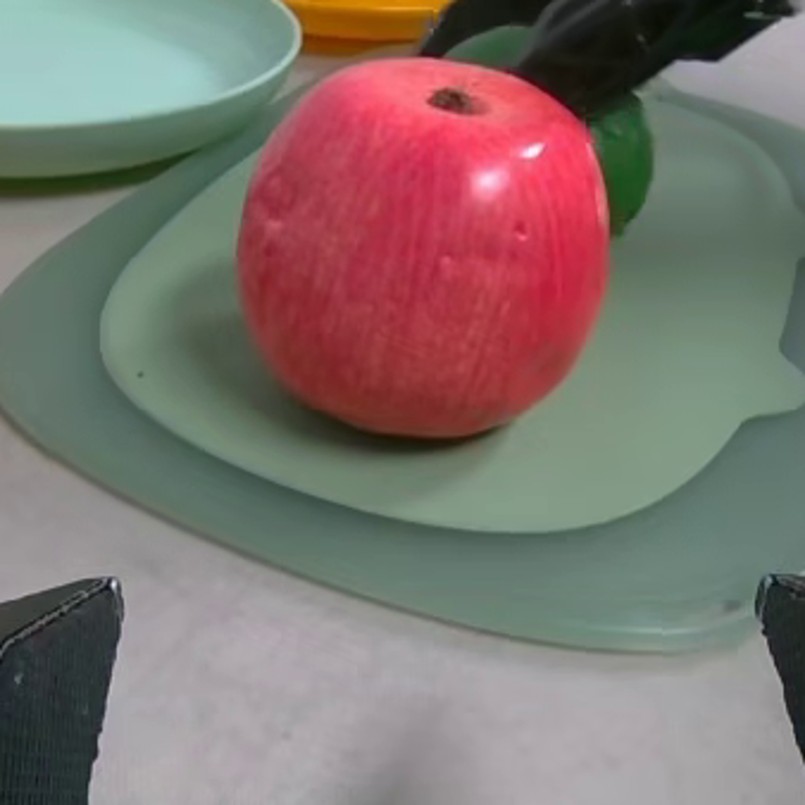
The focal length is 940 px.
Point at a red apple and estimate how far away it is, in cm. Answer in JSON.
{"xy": [422, 251], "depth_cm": 16.5}
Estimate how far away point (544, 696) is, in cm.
16.4
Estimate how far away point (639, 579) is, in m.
0.185
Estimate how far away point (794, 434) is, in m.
0.224
